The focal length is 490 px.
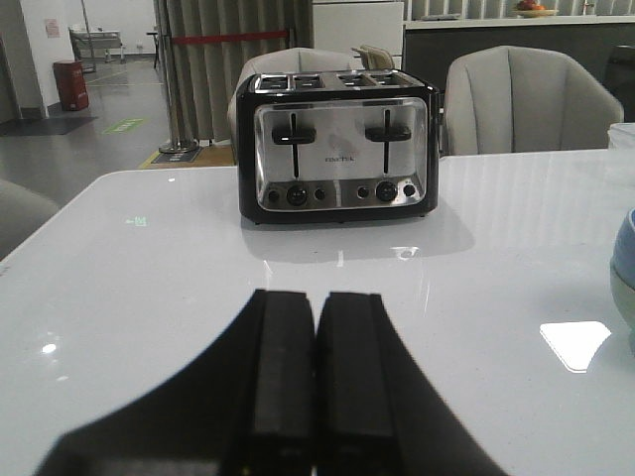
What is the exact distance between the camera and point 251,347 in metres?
0.088

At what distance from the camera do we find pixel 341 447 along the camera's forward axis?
0.223 ft

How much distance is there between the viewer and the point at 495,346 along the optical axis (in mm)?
407

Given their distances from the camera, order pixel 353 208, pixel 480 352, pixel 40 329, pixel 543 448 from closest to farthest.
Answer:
1. pixel 543 448
2. pixel 480 352
3. pixel 40 329
4. pixel 353 208

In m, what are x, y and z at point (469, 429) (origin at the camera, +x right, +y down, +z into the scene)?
(0.101, 0.143, 0.329)

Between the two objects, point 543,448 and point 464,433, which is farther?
point 543,448

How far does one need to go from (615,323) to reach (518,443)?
0.605 feet

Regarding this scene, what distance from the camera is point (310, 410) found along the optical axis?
77 millimetres

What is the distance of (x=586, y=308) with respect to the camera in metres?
0.455

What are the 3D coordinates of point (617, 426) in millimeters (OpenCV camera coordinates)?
(200, 141, 326)

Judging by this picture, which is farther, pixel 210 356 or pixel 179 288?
pixel 179 288

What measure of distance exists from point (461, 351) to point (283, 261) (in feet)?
0.759

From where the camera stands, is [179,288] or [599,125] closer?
[179,288]

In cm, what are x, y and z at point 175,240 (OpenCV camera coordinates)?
(-18.3, 3.1, 62.3)

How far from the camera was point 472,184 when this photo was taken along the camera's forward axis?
2.585 ft

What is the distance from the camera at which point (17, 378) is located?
1.274ft

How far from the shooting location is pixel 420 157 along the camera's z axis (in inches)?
24.26

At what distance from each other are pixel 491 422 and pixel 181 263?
1.217 ft

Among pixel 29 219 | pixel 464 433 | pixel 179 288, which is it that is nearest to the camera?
pixel 464 433

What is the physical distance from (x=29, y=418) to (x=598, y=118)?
1.423m

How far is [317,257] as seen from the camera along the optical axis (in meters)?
0.568

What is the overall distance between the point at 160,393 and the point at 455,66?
55.53 inches

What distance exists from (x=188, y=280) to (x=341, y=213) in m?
0.213
